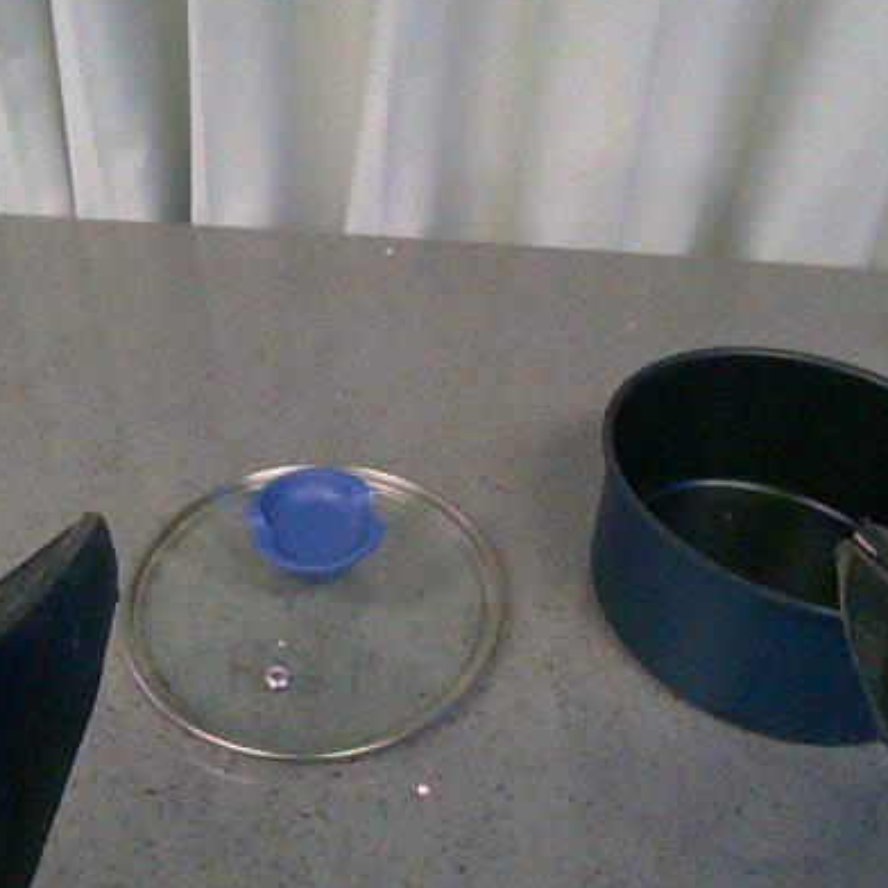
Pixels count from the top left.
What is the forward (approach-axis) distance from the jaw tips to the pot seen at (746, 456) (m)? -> About 0.30m.
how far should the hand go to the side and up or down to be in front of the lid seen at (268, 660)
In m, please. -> 0.06m left, then 0.23m down.
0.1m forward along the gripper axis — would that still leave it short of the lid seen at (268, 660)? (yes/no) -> Yes.
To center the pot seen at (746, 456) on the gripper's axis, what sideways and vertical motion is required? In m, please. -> 0.18m right, then 0.20m down.
